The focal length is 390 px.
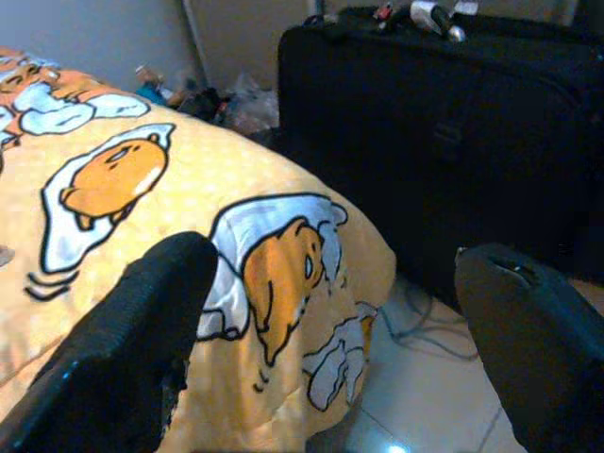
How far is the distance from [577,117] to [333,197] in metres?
0.345

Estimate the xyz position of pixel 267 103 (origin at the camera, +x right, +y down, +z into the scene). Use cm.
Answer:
(-10.6, -35.1, 109.9)

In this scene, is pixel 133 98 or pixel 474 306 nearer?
pixel 474 306

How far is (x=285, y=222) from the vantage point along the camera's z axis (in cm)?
43.3

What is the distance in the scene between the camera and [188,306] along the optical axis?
0.269 feet

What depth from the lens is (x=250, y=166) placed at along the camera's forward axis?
0.450 metres

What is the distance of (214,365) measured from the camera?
1.214 feet

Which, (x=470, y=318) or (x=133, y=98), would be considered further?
(x=133, y=98)

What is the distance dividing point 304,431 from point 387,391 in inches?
15.22

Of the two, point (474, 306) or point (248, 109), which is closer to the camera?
point (474, 306)

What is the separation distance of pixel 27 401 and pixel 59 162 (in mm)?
506

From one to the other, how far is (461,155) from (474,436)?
51.5 centimetres

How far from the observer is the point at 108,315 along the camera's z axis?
0.063 meters

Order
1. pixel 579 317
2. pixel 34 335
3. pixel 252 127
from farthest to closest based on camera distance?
1. pixel 252 127
2. pixel 34 335
3. pixel 579 317

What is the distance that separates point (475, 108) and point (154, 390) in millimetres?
632

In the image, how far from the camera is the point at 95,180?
43.5 centimetres

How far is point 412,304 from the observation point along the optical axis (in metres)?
0.923

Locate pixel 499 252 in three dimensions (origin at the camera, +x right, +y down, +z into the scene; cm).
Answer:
(4.5, 0.6, 8.8)

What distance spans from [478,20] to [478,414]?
73.0 cm

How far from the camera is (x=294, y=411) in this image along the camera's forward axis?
44.3cm

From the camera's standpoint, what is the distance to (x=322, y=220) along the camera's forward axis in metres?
0.480

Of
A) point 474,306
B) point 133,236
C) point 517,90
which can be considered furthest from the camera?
point 517,90

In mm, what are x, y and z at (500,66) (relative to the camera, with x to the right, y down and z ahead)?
(280, -228, 545)
